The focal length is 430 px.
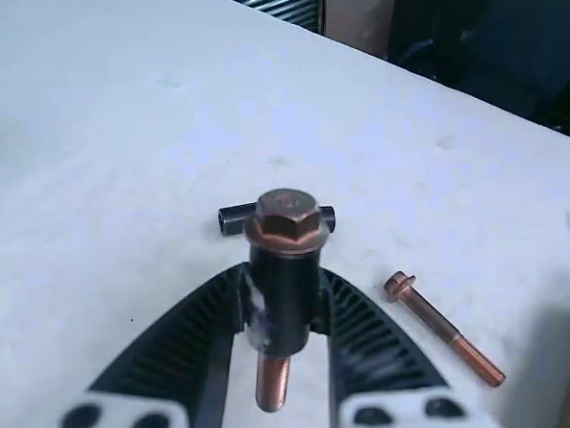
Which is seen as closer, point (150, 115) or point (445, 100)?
point (150, 115)

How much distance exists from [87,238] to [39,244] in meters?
0.026

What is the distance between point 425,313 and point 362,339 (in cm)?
15.6

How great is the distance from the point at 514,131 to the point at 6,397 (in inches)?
17.31

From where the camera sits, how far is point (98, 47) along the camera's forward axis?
456mm

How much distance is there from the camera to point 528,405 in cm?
21.9

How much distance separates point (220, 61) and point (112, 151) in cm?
18.2

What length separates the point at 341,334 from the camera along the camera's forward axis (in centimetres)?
9.9

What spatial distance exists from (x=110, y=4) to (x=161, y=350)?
0.567 metres

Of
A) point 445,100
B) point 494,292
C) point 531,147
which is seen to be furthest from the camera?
point 445,100

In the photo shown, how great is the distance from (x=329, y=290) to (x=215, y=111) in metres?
0.304

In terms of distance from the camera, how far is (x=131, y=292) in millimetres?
246

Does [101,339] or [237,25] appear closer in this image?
[101,339]

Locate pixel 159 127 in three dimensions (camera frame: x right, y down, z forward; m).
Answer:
(-0.104, -0.072, 0.363)

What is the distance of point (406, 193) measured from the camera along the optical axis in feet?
1.083

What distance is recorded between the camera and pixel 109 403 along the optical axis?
7.6 centimetres

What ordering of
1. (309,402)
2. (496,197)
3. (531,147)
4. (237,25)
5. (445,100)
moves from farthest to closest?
(237,25)
(445,100)
(531,147)
(496,197)
(309,402)

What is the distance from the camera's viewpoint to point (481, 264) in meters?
0.285

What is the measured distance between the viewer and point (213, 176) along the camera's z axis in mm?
324

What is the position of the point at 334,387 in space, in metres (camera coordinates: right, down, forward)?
(0.010, 0.034, 0.085)

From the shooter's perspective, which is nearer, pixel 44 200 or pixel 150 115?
pixel 44 200

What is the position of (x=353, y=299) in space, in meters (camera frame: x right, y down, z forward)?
(0.018, 0.022, 0.114)

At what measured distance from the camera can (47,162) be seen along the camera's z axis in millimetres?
319
